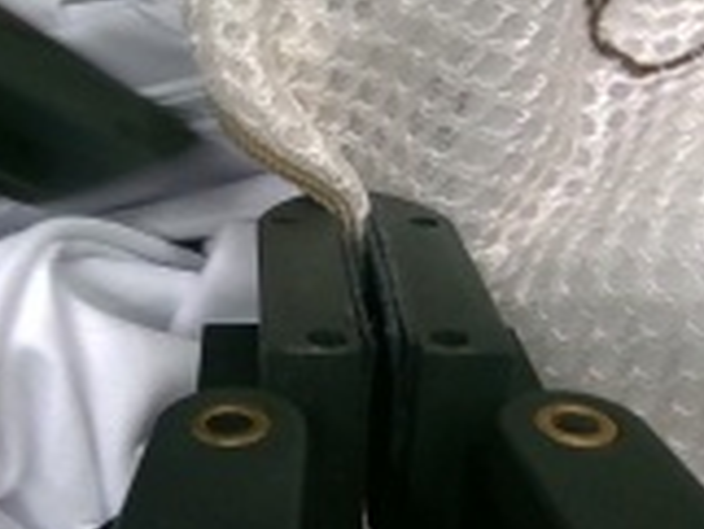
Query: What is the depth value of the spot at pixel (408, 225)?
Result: 10.4 cm
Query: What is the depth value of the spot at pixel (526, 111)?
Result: 13.4 cm
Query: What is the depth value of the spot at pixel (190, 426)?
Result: 7.2 cm
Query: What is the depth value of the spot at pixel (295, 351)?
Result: 8.0 cm
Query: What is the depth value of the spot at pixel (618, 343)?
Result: 13.0 cm
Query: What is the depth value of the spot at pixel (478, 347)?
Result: 8.0 cm
